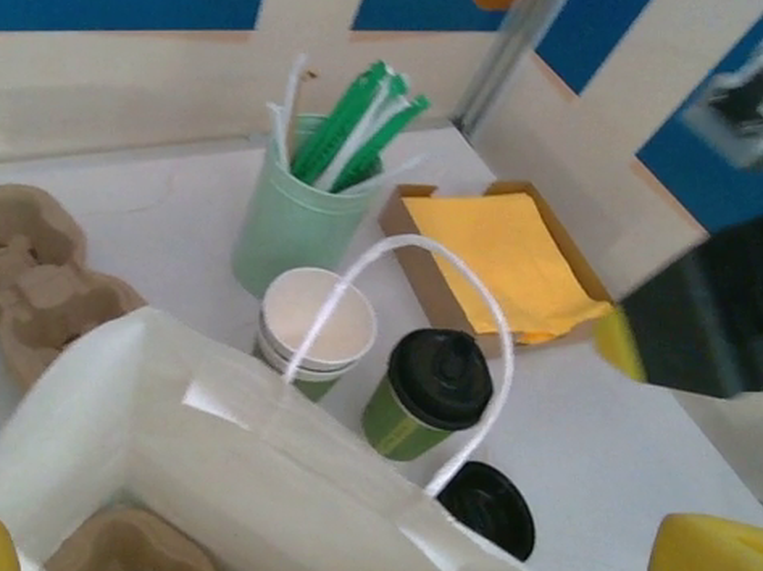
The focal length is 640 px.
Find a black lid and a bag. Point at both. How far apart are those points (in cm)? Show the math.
Black lid: at (441, 379), depth: about 48.7 cm
Bag: at (154, 415), depth: about 34.7 cm
Offset in the image plane: about 18.3 cm
Depth offset = 48.7 - 34.7 = 14.0 cm
Straight-line distance = sqrt(offset in the image plane^2 + depth offset^2) = sqrt(18.3^2 + 14.0^2) = 23.0 cm
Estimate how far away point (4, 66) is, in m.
0.575
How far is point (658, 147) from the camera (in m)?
0.763
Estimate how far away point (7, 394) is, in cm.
49.7
